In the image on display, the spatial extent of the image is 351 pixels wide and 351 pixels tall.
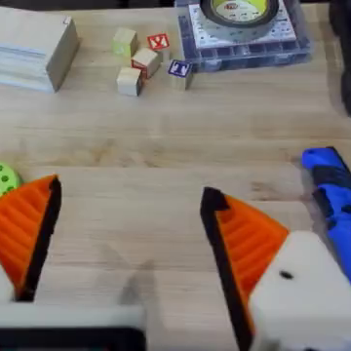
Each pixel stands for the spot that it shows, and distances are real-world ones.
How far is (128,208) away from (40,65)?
0.813 feet

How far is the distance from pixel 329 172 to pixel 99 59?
37.2 cm

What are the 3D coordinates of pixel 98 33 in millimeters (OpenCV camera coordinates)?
(-130, -242, 592)

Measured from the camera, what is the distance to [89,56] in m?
0.569

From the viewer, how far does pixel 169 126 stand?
0.515 meters

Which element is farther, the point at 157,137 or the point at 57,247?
the point at 157,137

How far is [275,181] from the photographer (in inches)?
19.07

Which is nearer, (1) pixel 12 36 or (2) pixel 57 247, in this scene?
(2) pixel 57 247

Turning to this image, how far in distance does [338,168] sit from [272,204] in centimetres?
8.7

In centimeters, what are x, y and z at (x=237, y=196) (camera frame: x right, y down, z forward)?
(7.8, 2.7, 47.3)

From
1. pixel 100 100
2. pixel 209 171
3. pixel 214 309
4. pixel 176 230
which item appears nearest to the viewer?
pixel 214 309

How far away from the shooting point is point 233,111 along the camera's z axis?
0.531 m

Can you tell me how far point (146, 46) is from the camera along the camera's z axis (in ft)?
1.906

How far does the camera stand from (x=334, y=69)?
22.45 inches

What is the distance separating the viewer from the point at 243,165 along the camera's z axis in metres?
0.493

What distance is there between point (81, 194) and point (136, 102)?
0.539ft

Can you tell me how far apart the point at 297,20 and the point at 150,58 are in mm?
230

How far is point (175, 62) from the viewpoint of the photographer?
0.528 m

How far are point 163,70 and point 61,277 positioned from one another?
34.2 centimetres

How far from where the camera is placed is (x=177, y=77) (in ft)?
1.705

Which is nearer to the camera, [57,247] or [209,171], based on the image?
[57,247]

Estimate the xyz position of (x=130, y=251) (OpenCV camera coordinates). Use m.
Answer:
(-0.056, 0.093, 0.435)

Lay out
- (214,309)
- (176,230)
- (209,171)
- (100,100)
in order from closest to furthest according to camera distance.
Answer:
(214,309), (176,230), (209,171), (100,100)
